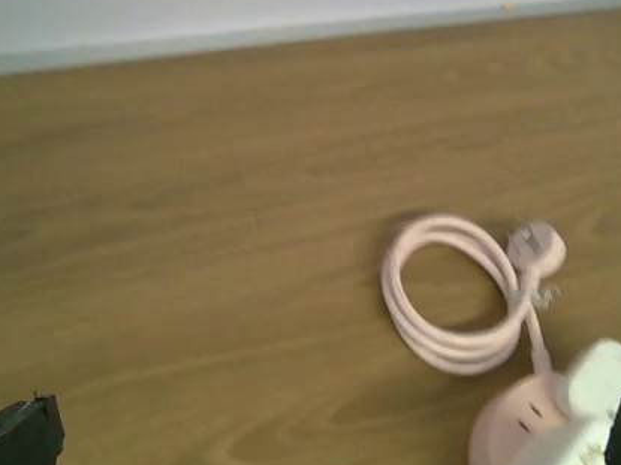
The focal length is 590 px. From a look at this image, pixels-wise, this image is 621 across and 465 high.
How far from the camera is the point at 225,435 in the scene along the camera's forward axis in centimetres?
31.9

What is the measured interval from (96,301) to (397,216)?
8.01 inches

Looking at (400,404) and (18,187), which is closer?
(400,404)

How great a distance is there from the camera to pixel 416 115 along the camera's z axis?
46.3 centimetres

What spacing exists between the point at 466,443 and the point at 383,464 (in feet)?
0.172

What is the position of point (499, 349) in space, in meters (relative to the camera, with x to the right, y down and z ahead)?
(0.117, 0.072, 0.361)

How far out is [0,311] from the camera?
330 millimetres

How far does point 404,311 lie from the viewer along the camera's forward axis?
0.355 metres

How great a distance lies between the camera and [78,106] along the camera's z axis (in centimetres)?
40.7

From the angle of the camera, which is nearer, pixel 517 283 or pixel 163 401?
pixel 163 401

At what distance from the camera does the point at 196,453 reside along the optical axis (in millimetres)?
312

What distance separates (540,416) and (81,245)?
0.285m

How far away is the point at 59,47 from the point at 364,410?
1.106ft

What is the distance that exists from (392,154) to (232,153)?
0.119m

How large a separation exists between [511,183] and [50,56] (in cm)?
35.5

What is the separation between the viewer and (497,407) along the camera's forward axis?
1.072 ft

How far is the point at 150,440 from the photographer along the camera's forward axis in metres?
0.312

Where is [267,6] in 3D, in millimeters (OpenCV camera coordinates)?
(-35, -182, 470)

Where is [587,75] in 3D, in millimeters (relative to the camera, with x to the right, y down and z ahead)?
(255, -145, 529)

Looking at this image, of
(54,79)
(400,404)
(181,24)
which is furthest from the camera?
(181,24)

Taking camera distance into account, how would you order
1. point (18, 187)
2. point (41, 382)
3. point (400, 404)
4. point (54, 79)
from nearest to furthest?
point (41, 382)
point (400, 404)
point (18, 187)
point (54, 79)

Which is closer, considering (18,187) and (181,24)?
(18,187)

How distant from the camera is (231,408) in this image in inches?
12.86
